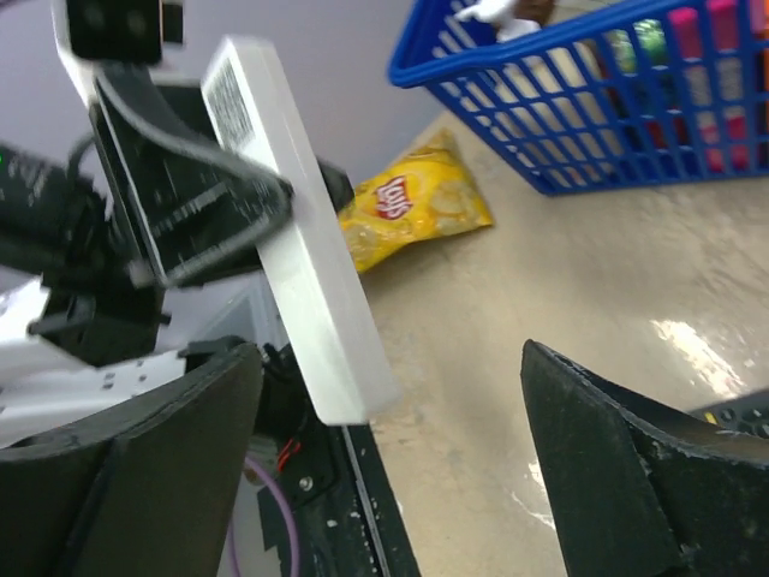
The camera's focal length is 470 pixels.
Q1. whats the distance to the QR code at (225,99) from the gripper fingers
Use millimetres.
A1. 116

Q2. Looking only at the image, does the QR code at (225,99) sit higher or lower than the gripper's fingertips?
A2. higher

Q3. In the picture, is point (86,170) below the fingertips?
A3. no

